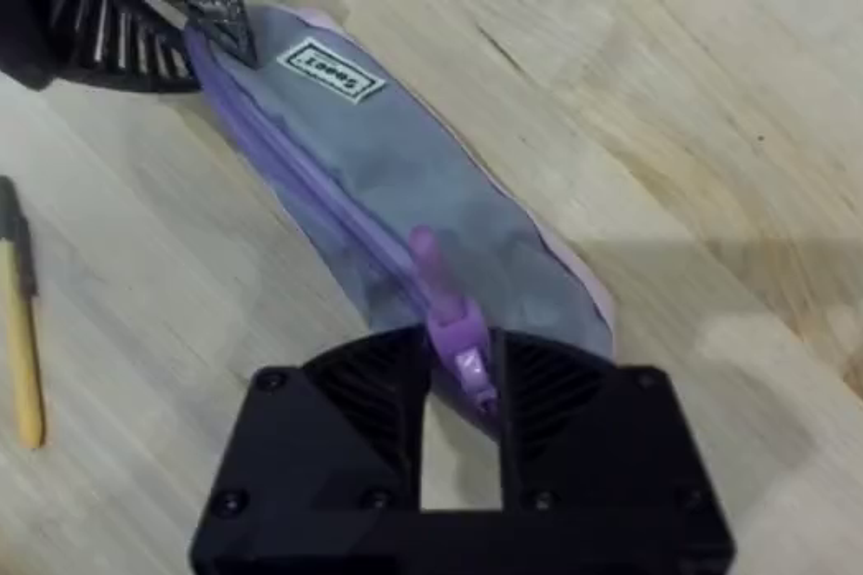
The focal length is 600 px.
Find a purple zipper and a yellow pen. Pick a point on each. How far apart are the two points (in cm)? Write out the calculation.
Purple zipper: pixel (369, 236), depth: about 20.9 cm
Yellow pen: pixel (10, 223), depth: about 32.1 cm
Difference in the image plane: about 20.8 cm
Depth difference = 32.1 - 20.9 = 11.2 cm
Straight-line distance = sqrt(difference in the image plane^2 + depth difference^2) = sqrt(20.8^2 + 11.2^2) = 23.6 cm
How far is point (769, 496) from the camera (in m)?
0.283
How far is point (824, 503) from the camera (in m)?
0.280
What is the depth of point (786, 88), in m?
0.269
